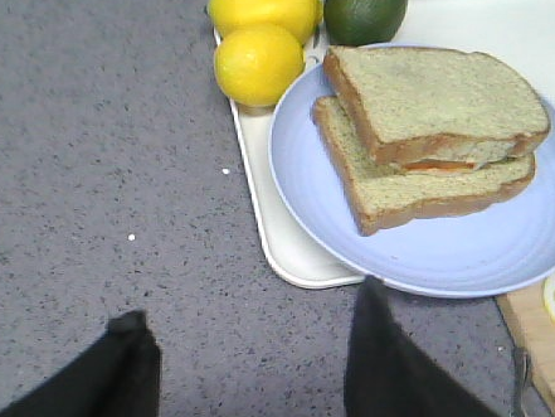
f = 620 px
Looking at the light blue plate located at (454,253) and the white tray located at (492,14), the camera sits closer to the light blue plate.
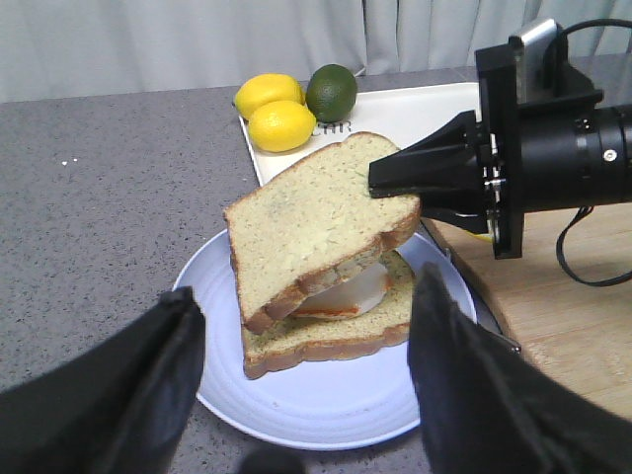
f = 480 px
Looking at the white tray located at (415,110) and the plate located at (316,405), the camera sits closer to the plate.
